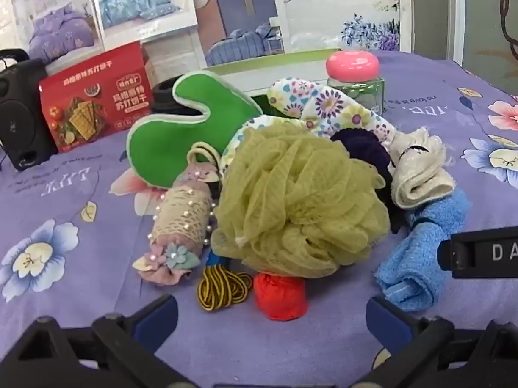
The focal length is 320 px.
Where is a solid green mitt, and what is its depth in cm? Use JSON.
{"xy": [189, 127], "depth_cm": 30.6}
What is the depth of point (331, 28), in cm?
61.1
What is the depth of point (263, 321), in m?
0.222
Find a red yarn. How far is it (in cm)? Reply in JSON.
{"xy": [279, 295], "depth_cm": 20.9}
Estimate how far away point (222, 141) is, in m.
0.318
